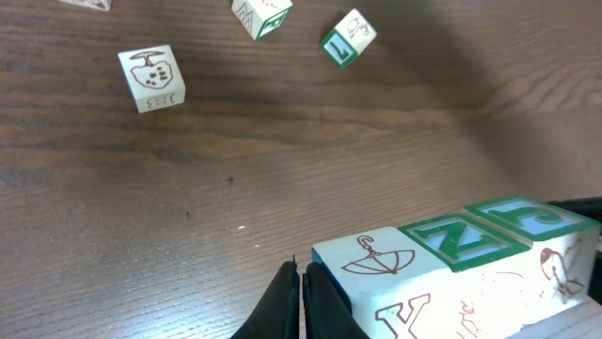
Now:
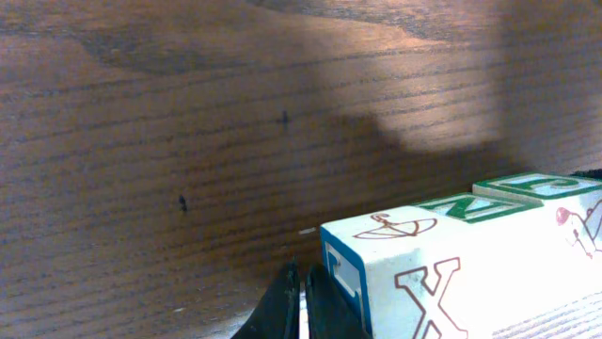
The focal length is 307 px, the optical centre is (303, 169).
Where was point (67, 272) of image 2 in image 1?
[138, 244]
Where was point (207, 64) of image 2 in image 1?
[199, 158]
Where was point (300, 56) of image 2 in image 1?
[237, 154]
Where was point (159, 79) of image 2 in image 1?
[180, 165]
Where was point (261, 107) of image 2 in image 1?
[221, 175]
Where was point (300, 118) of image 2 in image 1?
[237, 179]
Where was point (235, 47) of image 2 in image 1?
[210, 151]
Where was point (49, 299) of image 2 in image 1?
[129, 256]
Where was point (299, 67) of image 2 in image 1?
[237, 158]
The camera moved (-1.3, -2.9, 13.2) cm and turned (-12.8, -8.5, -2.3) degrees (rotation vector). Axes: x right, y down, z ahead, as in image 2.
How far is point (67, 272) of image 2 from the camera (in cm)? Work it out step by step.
Same point in image 1: (138, 244)
Lens distortion: small
Without the rotation = (138, 244) rotated by (12.8, 8.5, 2.3) degrees = (195, 166)
Parallax in x = 195 − 67 = 128 px
Pixels from centre = 195 − 303 = -108 px
Depth = (focal length × move right − pixels from centre × move ahead) / parallax = (307 × (-1.3) − (-108) × 13.2) / 128 = (-399.1 − (-1425.6)) / 128 = 1026.5 / 128 = 8.0 cm
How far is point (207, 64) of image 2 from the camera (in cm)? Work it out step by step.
Same point in image 1: (199, 158)
Lens distortion: small
Without the rotation = (199, 158) rotated by (12.8, 8.5, 2.3) degrees = (247, 86)
Parallax in x = 247 − 207 = 40 px
Pixels from centre = 247 − 303 = -56 px
Depth = (focal length × move right − pixels from centre × move ahead) / parallax = (307 × (-1.3) − (-56) × 13.2) / 40 = (-399.1 − (-739.2)) / 40 = 340.1 / 40 = 8.5 cm
